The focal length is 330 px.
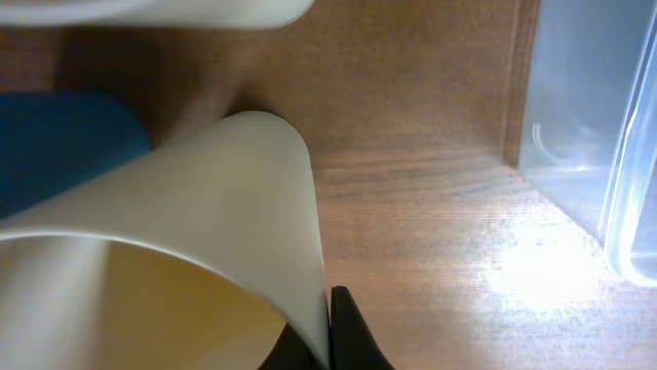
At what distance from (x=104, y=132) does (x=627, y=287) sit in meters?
0.379

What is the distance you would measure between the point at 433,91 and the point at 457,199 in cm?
7.6

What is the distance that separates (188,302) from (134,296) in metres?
0.018

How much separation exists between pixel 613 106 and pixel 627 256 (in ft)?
0.200

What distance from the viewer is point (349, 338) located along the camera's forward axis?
0.211 feet

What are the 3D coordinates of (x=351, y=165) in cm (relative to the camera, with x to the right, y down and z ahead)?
(1.5, -1.3, 22.2)

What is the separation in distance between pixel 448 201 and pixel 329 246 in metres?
0.090

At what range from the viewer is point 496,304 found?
0.264 meters

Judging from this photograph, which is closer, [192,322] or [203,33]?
[192,322]

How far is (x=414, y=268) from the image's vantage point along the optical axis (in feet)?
0.826

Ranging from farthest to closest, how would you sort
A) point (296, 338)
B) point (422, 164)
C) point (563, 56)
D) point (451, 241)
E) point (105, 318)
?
point (451, 241), point (422, 164), point (563, 56), point (105, 318), point (296, 338)

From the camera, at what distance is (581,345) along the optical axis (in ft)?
0.917

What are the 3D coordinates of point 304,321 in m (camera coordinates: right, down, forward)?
(-0.005, 0.027, 0.066)

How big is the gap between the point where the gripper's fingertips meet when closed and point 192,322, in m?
0.058

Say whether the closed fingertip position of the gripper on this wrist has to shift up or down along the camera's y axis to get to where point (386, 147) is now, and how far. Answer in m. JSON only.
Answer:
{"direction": "up", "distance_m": 0.059}

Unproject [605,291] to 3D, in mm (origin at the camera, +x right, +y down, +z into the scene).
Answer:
(216, 83, 258)

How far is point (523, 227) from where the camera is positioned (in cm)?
23.8

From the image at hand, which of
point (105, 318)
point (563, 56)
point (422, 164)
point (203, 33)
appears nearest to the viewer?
point (105, 318)

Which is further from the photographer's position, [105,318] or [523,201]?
[523,201]

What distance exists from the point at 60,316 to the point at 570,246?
296 mm

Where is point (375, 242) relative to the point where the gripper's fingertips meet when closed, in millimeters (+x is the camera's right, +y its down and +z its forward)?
(35, 7, 148)

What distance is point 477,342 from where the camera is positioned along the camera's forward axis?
0.916ft

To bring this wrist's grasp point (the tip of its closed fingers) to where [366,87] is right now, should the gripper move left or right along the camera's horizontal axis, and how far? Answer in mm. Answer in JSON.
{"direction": "right", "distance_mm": 24}

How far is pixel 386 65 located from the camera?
0.199 metres

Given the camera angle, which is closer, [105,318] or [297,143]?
[105,318]

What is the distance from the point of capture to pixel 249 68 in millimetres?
200

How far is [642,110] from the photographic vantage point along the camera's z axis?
112mm
